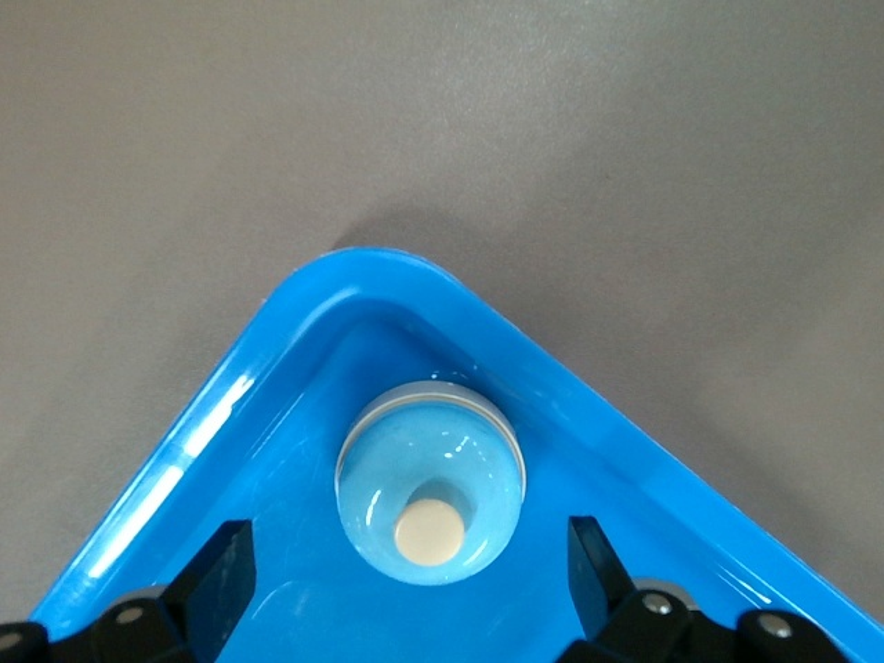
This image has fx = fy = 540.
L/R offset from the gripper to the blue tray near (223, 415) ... left by 5.2cm
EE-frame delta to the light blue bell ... right by 0.7cm, up by 1.7cm, back by 0.8cm
